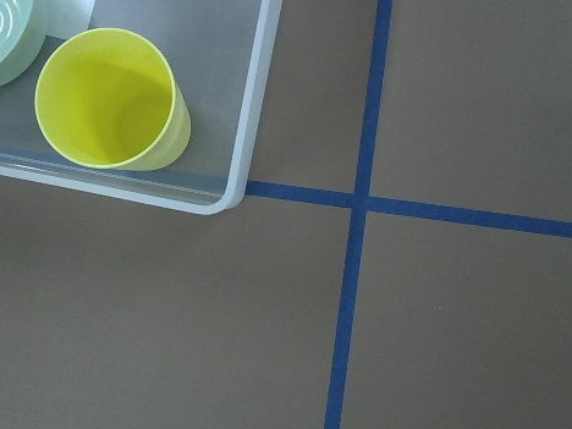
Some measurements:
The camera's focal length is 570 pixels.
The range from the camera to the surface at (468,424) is 0.365 m.
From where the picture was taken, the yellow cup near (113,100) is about 0.376 m away.
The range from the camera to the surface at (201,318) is 0.378 m.
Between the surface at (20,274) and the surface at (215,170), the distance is 0.149 m.
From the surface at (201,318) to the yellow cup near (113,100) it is 0.156 m.
